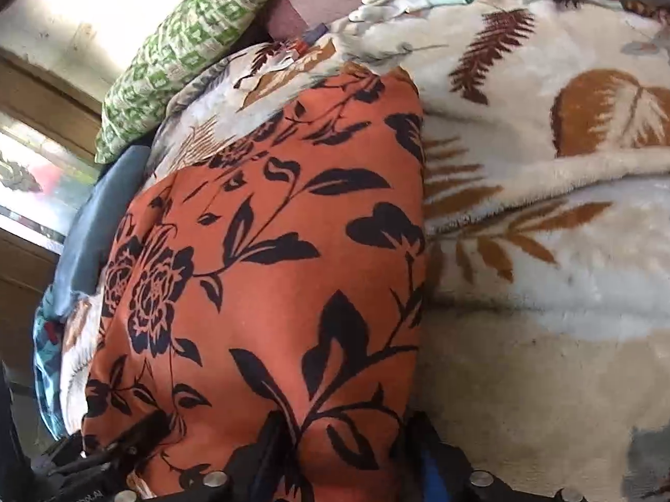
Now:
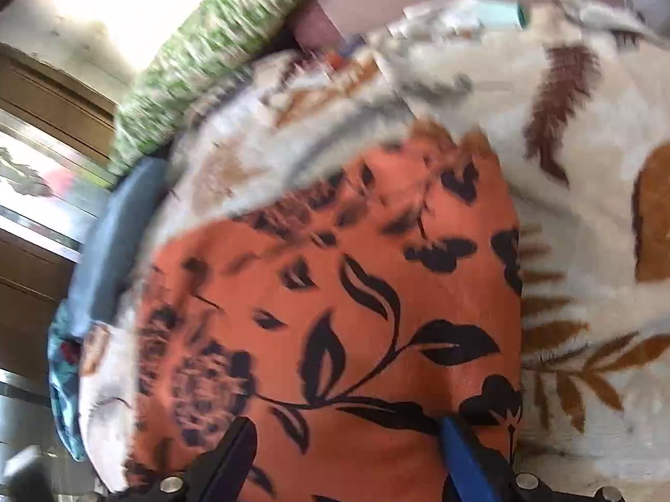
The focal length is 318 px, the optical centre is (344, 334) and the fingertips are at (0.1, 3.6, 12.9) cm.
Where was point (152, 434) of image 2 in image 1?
[109, 350]
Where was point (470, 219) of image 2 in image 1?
[370, 111]
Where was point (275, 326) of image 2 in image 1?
[213, 220]
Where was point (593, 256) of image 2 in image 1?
[509, 148]
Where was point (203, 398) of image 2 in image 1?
[151, 296]
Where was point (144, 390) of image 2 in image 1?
[109, 313]
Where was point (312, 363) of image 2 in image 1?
[232, 234]
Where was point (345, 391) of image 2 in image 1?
[248, 243]
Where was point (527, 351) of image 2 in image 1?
[441, 215]
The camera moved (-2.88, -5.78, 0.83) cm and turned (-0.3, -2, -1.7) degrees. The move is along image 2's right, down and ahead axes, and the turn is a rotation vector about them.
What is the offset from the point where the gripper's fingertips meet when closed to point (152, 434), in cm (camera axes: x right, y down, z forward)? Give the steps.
Match in image 1: (109, 350)
Lens distortion: too large to triangulate
Depth by eye ≈ 16.6 cm
Right of the camera ≈ -12.0 cm
Down from the camera ≈ 6.3 cm
Offset = (right, down, depth) - fingertips = (-12.0, 6.3, 16.6) - (0.1, 3.6, 12.9) = (-12.1, 2.7, 3.7) cm
Would closing now pinch that exact spot? no
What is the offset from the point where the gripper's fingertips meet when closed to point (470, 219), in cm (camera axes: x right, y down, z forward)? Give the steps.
Match in image 1: (370, 111)
Lens distortion: too large to triangulate
Depth by eye ≈ 11.0 cm
Right of the camera ≈ 4.9 cm
Down from the camera ≈ -4.4 cm
Offset = (right, down, depth) - fingertips = (4.9, -4.4, 11.0) - (0.1, 3.6, 12.9) = (4.8, -8.0, -1.9) cm
Would closing now pinch that exact spot? no
